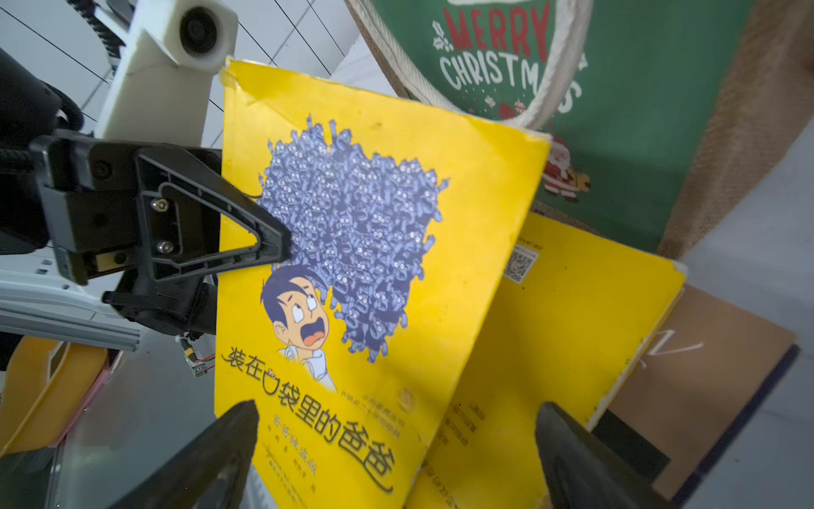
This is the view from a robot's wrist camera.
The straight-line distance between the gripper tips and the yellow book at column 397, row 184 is 7.6cm.
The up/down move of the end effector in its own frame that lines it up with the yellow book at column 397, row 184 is 6.2cm up.
